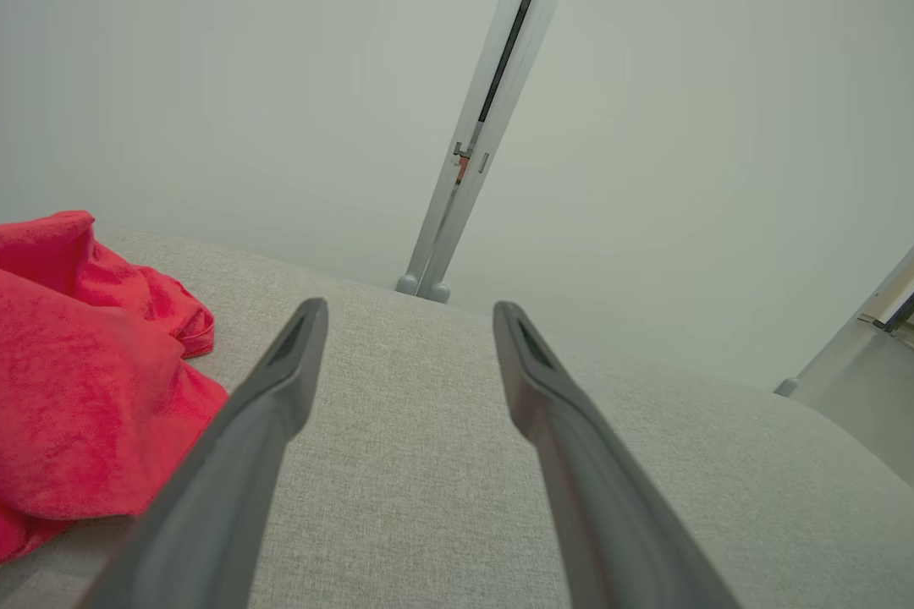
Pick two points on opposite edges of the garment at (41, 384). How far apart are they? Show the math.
Real size ≈ 15.4 cm
Edge pixels: (41, 219), (41, 544)
Size in the image = 544 - 219 = 325 px
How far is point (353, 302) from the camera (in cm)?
42.7
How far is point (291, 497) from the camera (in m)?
0.227
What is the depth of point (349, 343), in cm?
35.8
